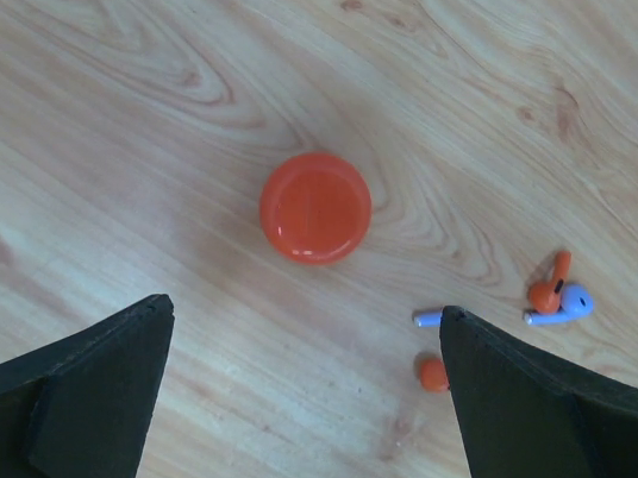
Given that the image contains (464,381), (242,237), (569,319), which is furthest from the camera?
(569,319)

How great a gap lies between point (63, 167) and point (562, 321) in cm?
25.0

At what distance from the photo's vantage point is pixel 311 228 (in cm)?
20.0

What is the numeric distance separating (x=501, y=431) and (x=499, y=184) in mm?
152

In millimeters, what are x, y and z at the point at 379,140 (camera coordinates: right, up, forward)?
(28, 45, 218)

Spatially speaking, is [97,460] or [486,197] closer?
[97,460]

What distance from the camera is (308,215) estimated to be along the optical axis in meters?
0.199

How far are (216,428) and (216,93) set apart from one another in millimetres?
161

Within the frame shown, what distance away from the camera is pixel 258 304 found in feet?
0.726

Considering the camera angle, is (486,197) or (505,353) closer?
(505,353)

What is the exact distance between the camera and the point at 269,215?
7.81 inches

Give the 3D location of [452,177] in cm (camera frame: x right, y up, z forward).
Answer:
(6.4, 2.9, 22.5)

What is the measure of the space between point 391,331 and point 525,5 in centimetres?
16.5

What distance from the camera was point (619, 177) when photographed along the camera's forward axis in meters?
0.236

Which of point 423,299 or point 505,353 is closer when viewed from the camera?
point 505,353

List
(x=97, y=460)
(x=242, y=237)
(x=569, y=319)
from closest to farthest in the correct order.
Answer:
(x=97, y=460) → (x=242, y=237) → (x=569, y=319)

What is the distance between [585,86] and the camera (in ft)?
0.746

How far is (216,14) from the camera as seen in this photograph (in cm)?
20.2

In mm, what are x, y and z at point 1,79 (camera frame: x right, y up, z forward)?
(-135, 68, 194)

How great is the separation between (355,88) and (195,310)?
0.127 meters

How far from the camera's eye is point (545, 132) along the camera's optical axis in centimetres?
22.8

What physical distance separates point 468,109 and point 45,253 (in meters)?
0.206

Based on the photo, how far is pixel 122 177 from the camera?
206 mm
